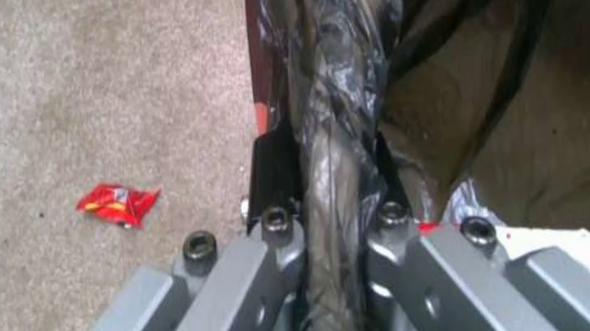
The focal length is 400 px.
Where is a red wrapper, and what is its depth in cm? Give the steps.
Pixel: (119, 203)
Opposite edges: (78, 201), (151, 208)
Size in pixels = √((151 − 78)² + (208 − 201)²) = 73 px
Real size ≈ 7.6 cm
Distance from the camera = focal length × real size / size in pixels = 400 × 7.6 / 73 = 41.6 cm
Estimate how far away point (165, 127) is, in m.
0.499
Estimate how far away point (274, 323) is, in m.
0.094
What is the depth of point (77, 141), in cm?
46.2
